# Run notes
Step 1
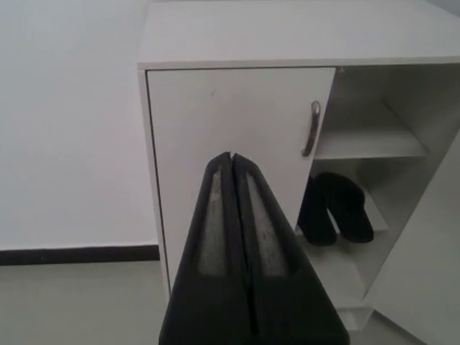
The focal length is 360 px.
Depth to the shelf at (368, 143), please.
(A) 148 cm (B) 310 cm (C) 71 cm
C

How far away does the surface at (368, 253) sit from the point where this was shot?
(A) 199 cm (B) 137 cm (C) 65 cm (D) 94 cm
D

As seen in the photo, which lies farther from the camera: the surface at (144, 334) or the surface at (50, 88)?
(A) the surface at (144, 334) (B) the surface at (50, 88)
A

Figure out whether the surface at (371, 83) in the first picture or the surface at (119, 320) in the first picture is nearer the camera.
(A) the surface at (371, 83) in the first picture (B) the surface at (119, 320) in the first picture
A

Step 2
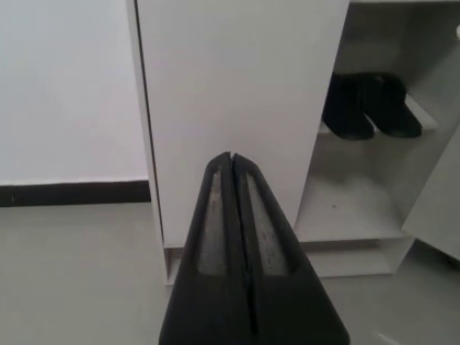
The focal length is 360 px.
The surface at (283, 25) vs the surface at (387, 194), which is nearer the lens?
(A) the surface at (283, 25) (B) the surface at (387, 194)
A

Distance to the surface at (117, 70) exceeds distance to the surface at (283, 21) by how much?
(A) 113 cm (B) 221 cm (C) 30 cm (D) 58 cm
C

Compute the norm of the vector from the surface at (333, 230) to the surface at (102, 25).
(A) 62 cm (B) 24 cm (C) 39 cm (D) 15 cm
A

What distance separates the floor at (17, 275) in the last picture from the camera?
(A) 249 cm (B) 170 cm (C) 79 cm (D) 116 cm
C

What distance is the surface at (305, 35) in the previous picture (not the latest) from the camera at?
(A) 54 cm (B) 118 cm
A

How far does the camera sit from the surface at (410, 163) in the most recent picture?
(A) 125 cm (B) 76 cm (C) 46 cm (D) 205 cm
B

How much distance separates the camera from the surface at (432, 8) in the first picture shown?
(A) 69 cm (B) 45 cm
A

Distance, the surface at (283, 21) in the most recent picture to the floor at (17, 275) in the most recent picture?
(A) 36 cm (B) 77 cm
B

